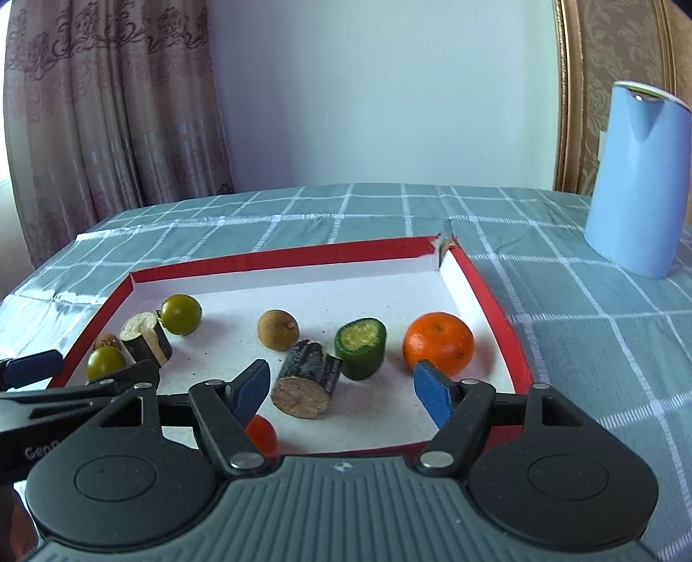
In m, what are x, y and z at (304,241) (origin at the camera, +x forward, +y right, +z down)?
(0.381, -0.045, -0.055)

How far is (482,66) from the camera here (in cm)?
71.9

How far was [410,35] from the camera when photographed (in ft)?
2.44

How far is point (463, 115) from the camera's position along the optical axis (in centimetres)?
82.9

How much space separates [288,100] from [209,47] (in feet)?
1.49

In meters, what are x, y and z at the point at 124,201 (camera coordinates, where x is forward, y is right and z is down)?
(0.803, -0.667, -0.265)

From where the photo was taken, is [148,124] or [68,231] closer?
[68,231]

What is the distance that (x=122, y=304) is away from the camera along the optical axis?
0.870 ft

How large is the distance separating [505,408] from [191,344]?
22.8cm

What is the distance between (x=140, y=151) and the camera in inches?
33.00

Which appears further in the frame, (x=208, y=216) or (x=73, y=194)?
(x=73, y=194)

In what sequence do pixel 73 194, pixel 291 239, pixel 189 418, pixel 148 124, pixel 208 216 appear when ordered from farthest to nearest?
pixel 148 124, pixel 73 194, pixel 208 216, pixel 291 239, pixel 189 418

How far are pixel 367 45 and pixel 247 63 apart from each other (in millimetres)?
469

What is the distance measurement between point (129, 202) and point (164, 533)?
1.06 metres

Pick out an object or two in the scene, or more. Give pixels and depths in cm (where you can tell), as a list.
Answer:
- green checked tablecloth [583,323]: 21.7 cm
- longan [279,329]: 21.6 cm
- tall light-blue jug [635,182]

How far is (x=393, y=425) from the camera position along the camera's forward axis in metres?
0.17

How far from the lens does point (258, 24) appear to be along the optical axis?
0.86 metres

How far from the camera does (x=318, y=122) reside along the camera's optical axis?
1.02m
